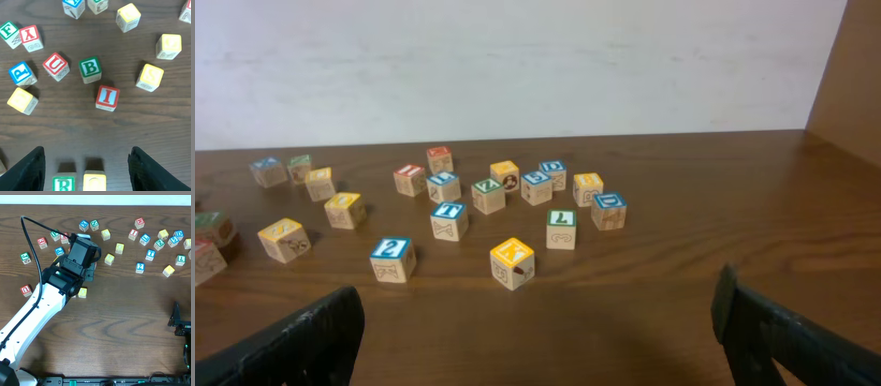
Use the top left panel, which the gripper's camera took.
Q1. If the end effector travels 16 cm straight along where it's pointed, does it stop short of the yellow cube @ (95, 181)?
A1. No

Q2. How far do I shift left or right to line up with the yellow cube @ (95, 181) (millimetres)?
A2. That's 13 mm to the right.

